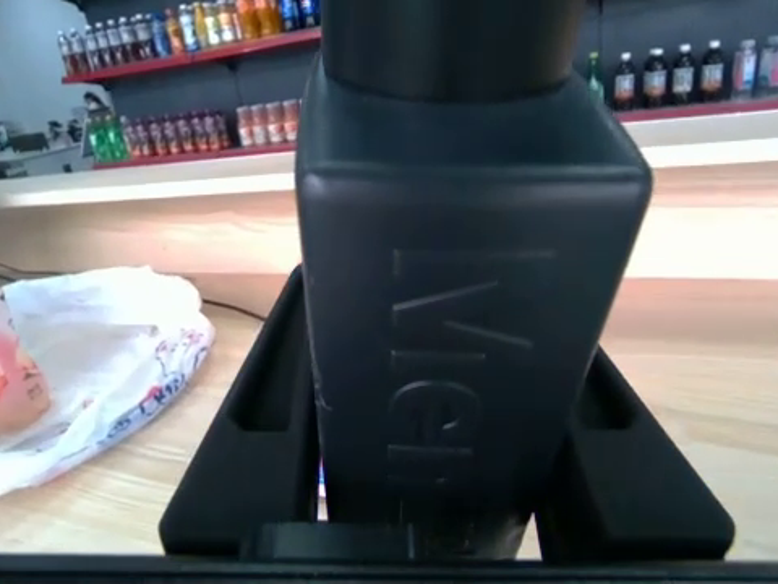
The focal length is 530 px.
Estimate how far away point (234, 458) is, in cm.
7.5
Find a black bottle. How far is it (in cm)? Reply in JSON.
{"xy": [683, 73], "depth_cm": 169.4}
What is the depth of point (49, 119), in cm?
406.3
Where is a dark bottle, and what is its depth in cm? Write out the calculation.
Position in the image: (470, 226)
Opposite edges: (305, 279), (619, 279)
Size in pixels = 619 − 305 = 314 px
True size ≈ 3.4 cm
Depth = focal length × true size ÷ size in pixels = 530 × 3.4 ÷ 314 = 5.7 cm
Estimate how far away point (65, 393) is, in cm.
58.2
